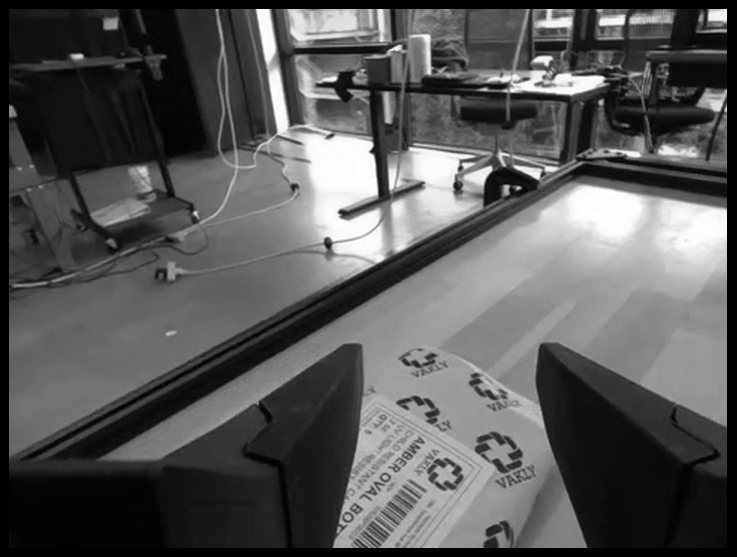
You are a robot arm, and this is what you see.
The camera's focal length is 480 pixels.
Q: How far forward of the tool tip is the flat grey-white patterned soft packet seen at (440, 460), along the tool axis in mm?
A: approximately 103mm
